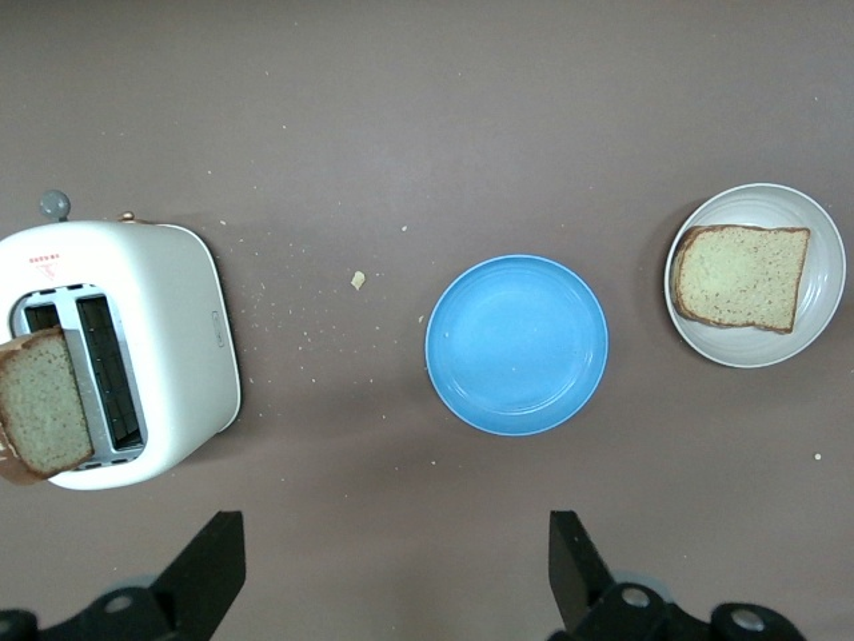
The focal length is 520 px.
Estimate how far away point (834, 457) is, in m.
0.61
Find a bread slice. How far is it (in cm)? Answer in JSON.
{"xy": [737, 273], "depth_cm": 55.6}
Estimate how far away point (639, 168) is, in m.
0.56
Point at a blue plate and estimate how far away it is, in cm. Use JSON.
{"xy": [517, 330], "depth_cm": 57.7}
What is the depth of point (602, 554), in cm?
62.0
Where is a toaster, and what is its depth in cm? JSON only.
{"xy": [128, 286], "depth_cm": 40.9}
